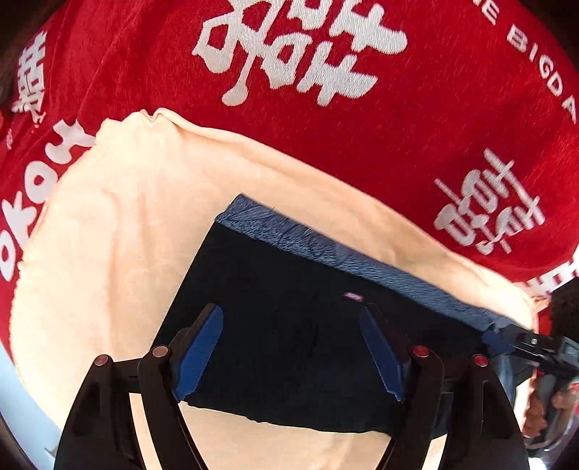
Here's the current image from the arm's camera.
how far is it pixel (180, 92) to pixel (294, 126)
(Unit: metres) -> 0.131 metres
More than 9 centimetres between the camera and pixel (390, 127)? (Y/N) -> Y
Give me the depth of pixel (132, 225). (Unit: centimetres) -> 18.4 centimetres
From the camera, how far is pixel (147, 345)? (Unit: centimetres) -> 15.5 centimetres
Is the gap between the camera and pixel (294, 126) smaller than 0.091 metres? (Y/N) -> N
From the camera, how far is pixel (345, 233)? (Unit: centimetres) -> 24.7 centimetres
